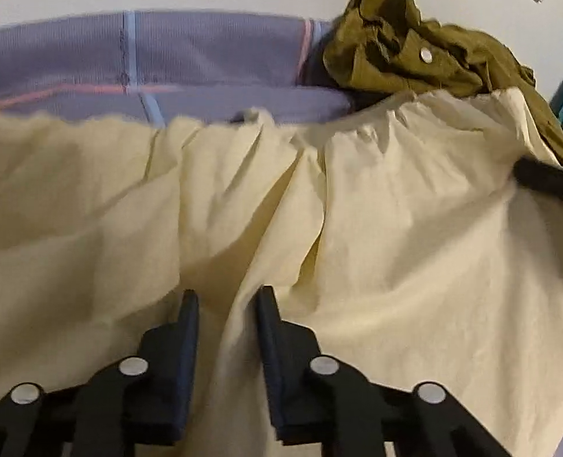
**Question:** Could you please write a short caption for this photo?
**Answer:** Black gripper fingers in front of draped cream fabric, with other cloth behind it.

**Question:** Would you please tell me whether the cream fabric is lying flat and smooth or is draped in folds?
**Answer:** The cream fabric is draped in loose folds.

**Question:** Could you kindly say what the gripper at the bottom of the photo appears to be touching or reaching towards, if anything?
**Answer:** The gripper's black fingers are at the cream fabric, with a fold of it between them, though it isn't clear whether they are gripping it.

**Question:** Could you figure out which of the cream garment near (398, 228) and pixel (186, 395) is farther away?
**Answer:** cream garment near (398, 228)

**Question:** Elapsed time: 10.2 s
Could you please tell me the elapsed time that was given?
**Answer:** The elapsed time given is 10.2 s.

